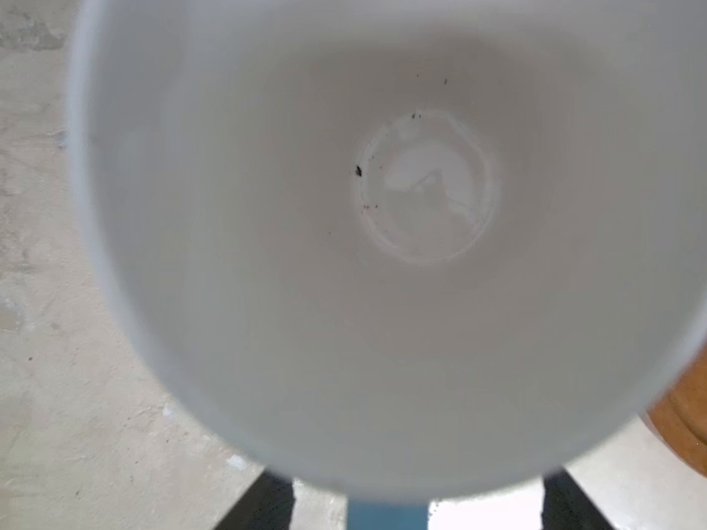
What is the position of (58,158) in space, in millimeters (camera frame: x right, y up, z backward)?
(-113, 39, -183)

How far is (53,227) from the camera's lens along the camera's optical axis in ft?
0.611

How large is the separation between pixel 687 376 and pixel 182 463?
0.199 meters

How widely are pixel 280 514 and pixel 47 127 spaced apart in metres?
0.169

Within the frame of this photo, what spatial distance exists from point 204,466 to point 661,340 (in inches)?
7.20

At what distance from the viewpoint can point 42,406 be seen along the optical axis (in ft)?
0.643

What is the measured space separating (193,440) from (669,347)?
182mm

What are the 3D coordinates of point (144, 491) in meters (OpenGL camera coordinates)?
(-0.084, -0.088, -0.192)

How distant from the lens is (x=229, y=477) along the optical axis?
184 millimetres

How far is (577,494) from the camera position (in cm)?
7.7

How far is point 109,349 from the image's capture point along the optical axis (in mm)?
187

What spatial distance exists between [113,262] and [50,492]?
0.194 metres

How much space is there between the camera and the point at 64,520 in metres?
0.200

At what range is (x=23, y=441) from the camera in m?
0.199

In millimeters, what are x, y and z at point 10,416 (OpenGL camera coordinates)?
(-139, -59, -199)

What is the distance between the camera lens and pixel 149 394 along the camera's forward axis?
0.186 metres

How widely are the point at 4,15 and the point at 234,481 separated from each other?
19.3cm

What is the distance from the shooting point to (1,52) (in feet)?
0.599
